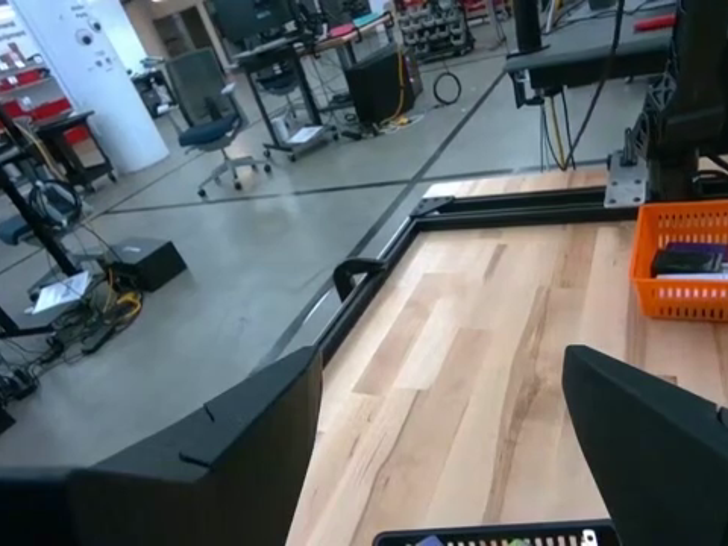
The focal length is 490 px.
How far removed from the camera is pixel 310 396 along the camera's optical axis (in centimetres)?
9.5

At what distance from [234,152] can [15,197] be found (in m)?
2.457

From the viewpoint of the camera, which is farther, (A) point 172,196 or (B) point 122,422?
(A) point 172,196

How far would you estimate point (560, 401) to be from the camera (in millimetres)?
424

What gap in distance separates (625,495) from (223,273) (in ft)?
10.685

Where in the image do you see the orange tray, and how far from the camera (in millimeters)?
[698,261], 465 millimeters

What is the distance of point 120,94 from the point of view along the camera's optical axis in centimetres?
525.0

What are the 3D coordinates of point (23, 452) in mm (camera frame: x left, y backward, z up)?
(1489, -2249, -791)

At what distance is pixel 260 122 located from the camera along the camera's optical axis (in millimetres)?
5658

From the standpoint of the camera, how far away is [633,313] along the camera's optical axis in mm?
485

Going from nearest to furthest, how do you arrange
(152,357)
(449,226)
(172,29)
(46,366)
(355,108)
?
1. (449,226)
2. (152,357)
3. (46,366)
4. (355,108)
5. (172,29)

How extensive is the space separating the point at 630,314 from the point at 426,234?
356mm

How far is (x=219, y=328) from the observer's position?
2627 mm

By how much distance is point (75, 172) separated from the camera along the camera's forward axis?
210.74 inches

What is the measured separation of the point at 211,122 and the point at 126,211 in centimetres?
147.7

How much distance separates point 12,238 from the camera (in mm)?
3616

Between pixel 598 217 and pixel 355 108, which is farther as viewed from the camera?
pixel 355 108

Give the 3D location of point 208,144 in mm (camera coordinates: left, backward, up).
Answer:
(1318, -4315, 1094)
